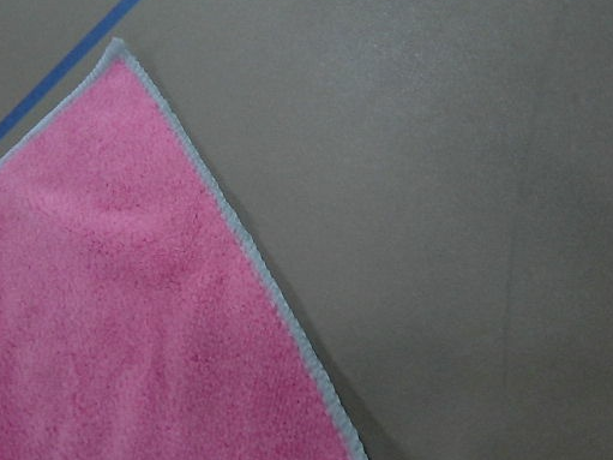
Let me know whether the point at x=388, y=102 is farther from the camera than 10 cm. Yes.
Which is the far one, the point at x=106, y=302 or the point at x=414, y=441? point at x=106, y=302
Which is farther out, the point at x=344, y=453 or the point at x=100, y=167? point at x=100, y=167
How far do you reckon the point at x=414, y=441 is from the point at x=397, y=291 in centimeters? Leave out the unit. 4.8
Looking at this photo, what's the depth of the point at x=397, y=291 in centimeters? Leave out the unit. 18.7
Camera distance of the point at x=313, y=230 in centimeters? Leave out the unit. 20.5
